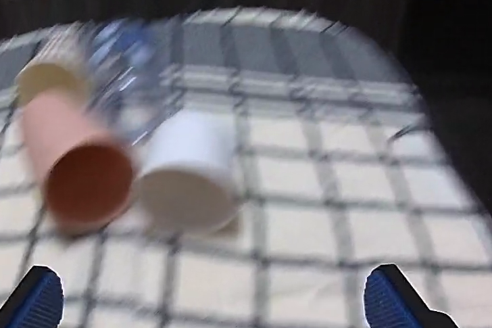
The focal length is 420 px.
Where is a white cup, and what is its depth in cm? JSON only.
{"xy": [187, 172], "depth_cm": 24.4}
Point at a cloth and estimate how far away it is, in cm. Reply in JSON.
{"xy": [309, 301], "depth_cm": 23.9}
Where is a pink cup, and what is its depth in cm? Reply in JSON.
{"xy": [79, 166], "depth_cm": 28.8}
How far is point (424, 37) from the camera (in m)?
0.849
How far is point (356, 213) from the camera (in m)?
0.285
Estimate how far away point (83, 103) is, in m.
0.360
